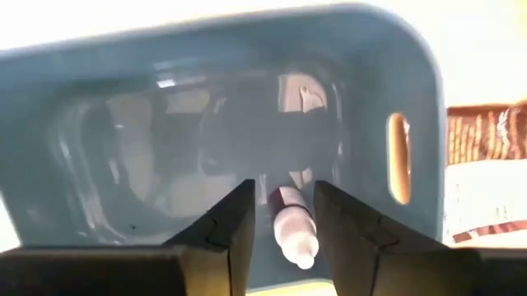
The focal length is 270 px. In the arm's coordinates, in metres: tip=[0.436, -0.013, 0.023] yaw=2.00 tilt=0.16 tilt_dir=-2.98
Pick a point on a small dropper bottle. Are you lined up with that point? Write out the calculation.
Small dropper bottle: at (293, 222)
Spot straight below the gripper: (279, 170)
Offset right in the image ~ 0.003 m
Offset up in the image ~ -0.011 m
Image right, in the arm's axes = (cos(yaw), sin(yaw)) = (cos(2.00), sin(2.00)) = (-0.416, 0.909)
Image up, in the arm's axes = (-sin(yaw), cos(yaw)) = (-0.909, -0.416)
Move = offset right * image right + offset up * image up = 0.003 * (-0.416, 0.909) + (-0.011) * (-0.909, -0.416) = (0.009, 0.007) m
Target = tip + move = (0.436, -0.013) + (0.009, 0.007) = (0.445, -0.006) m
Distance to move = sqrt(0.009**2 + 0.007**2) = 0.011 m
Lined up (within 0.02 m)? 0.011 < 0.02, so yes
